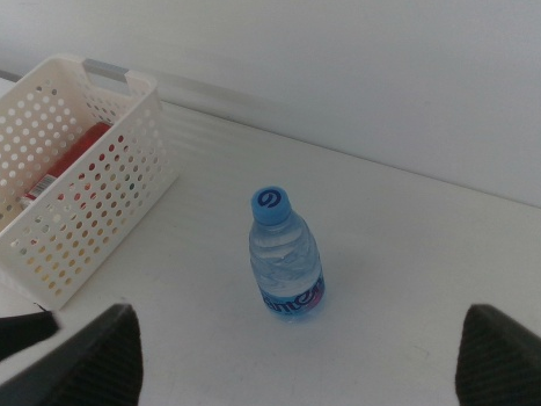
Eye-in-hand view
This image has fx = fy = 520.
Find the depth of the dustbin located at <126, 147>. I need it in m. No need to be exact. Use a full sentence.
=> From the viewpoint of this photo, the dustbin located at <126, 147> is 0.59 m away.
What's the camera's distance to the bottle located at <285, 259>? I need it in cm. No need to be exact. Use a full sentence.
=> The camera is separated from the bottle located at <285, 259> by 45 cm.
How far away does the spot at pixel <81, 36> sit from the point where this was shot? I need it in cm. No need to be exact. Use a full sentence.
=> Looking through the camera, the spot at pixel <81, 36> is about 79 cm away.
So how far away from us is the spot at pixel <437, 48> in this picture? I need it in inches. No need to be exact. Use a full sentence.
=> The depth of the spot at pixel <437, 48> is 20 in.
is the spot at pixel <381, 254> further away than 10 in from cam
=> Yes.
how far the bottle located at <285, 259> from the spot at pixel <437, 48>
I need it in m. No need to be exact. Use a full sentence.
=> A straight line from the bottle located at <285, 259> to the spot at pixel <437, 48> would be 0.25 m long.
